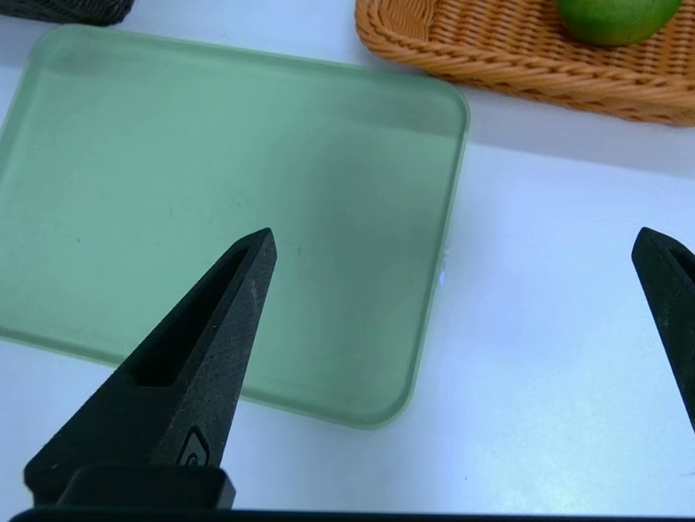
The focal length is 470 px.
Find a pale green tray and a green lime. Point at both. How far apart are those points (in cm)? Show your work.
Pale green tray: pixel (181, 143), depth ≈ 38.6 cm
Green lime: pixel (609, 22), depth ≈ 33.1 cm
Offset across the image ≈ 33.8 cm
Depth offset = 38.6 − 33.1 = 5.5 cm
Straight-line distance = √(offset across the image² + depth offset²) = √(33.8² + 5.5²) = 34.2 cm
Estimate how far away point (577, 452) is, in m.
0.320
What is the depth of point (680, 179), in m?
0.352
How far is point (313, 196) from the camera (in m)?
0.368
